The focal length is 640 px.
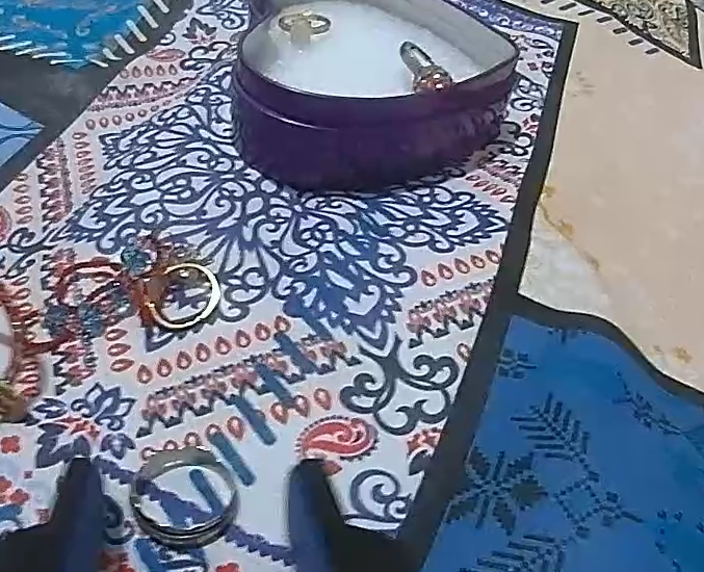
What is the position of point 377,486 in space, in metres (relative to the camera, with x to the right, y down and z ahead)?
(0.006, 0.040, 0.125)

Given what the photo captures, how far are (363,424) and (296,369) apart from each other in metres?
0.022

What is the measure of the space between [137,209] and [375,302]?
0.253 feet

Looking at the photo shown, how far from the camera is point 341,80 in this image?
19.7cm

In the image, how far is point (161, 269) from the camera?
172mm

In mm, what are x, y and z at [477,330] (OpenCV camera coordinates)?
(32, 11, 159)

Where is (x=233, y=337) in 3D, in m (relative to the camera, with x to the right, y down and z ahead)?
(-0.029, 0.013, 0.156)

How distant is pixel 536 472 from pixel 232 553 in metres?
0.063

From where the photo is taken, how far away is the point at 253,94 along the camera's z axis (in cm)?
18.1

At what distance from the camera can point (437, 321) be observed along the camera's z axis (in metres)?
0.160

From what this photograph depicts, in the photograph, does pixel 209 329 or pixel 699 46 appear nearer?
pixel 209 329

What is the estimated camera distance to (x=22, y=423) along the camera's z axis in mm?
130

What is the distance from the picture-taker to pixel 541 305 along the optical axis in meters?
0.166

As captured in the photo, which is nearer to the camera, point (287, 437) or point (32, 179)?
point (287, 437)

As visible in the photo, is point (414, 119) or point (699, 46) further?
point (699, 46)

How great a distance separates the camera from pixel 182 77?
24.7 centimetres

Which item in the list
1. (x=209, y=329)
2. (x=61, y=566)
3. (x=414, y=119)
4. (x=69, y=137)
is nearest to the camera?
(x=61, y=566)

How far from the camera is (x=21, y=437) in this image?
0.127 metres

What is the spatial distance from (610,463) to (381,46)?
15.6 cm

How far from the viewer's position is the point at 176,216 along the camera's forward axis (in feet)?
0.603

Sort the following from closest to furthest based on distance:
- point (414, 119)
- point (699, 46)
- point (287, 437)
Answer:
point (287, 437)
point (414, 119)
point (699, 46)

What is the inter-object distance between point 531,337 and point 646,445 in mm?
40
